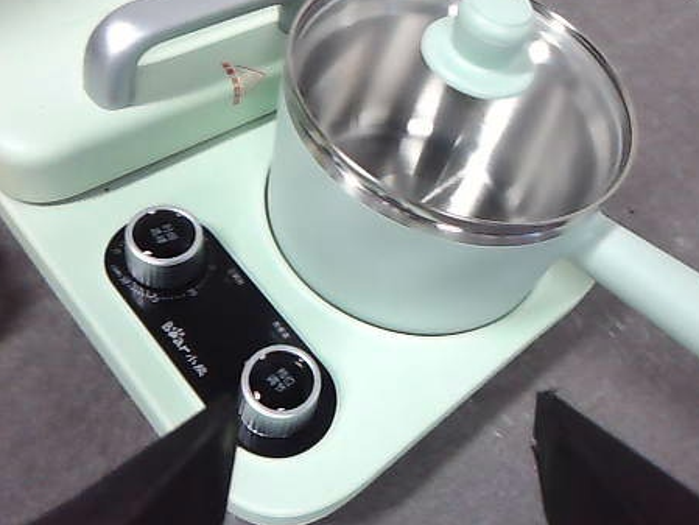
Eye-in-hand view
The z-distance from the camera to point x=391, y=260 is 28.8cm.
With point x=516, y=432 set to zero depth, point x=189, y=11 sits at -6.0cm.
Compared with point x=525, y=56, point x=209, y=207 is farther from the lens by 7.0cm.
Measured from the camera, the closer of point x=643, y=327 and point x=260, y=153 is point x=260, y=153.
